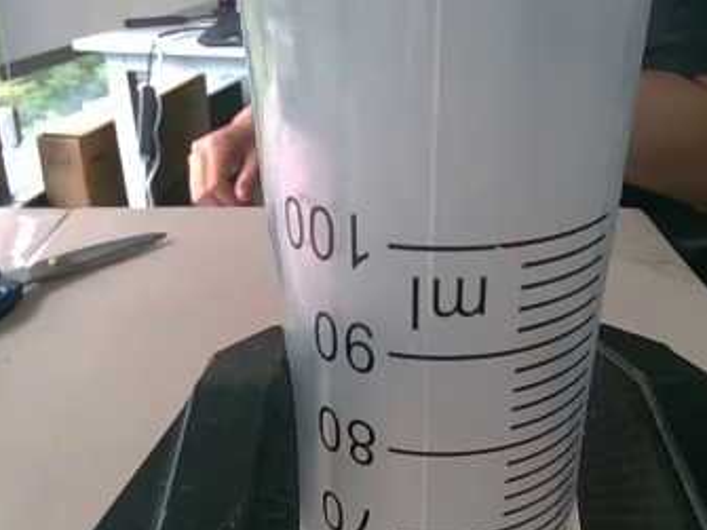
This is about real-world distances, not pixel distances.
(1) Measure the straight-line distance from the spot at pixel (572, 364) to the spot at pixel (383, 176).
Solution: Roughly 26 mm.
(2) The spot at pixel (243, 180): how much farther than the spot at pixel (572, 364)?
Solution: Just about 752 mm.
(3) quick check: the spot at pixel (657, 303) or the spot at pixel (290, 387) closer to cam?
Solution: The spot at pixel (290, 387), I think.
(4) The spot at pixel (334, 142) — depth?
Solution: That's 67 mm.
